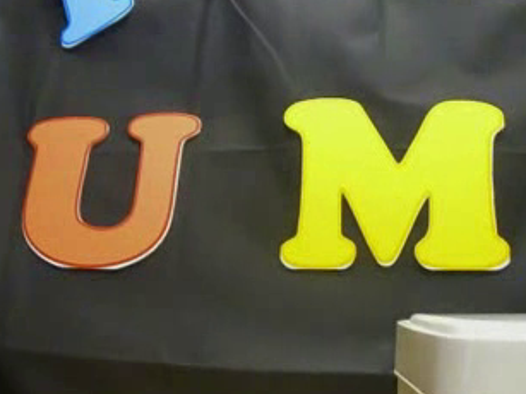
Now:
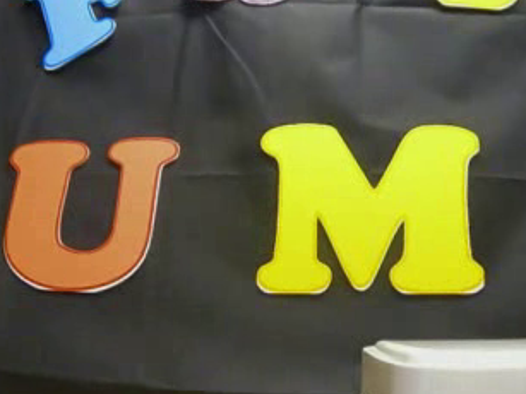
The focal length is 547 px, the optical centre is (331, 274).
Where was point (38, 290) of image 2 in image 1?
[58, 268]
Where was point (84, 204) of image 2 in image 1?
[104, 181]
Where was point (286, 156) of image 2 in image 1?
[310, 131]
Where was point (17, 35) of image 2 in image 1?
[34, 13]
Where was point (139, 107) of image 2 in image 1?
[159, 83]
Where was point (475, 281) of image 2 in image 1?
[501, 257]
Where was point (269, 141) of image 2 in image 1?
[292, 116]
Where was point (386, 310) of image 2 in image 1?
[412, 287]
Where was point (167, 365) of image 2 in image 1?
[189, 343]
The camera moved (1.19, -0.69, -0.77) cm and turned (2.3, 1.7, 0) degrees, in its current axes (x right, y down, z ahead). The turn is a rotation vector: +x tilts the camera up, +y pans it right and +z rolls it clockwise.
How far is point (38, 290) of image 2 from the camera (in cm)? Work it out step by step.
Match in image 1: (58, 268)
Lens distortion: too large to triangulate
Depth ≈ 75.6 cm
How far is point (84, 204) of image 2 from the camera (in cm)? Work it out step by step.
Match in image 1: (104, 181)
Lens distortion: too large to triangulate
Depth ≈ 79.1 cm
